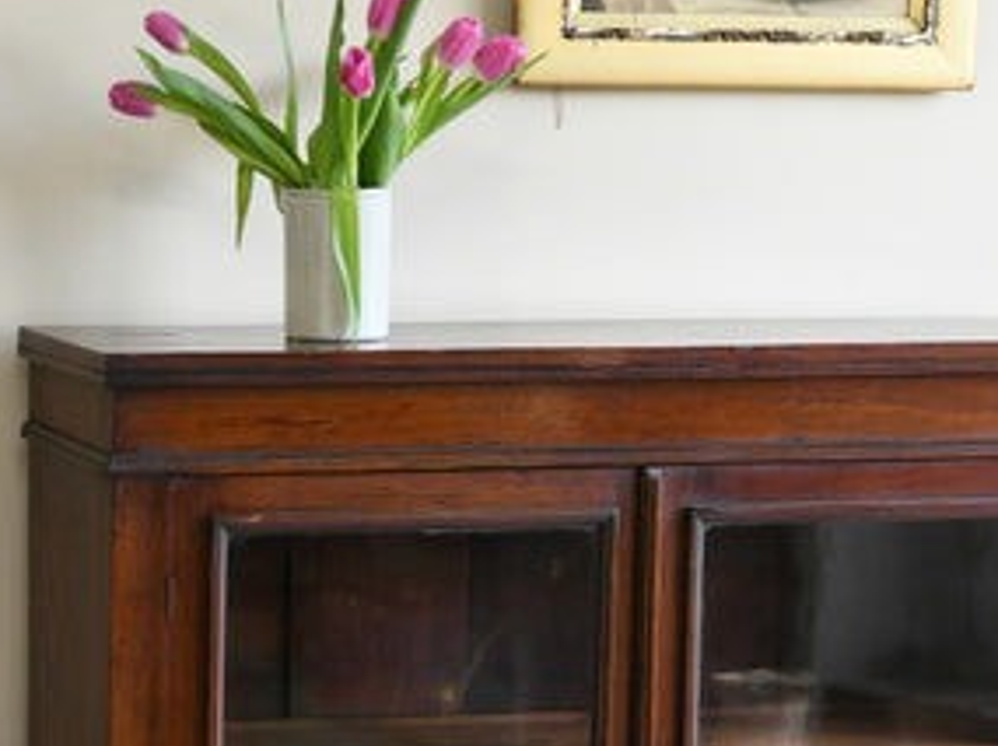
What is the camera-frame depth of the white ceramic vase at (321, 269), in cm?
343.9
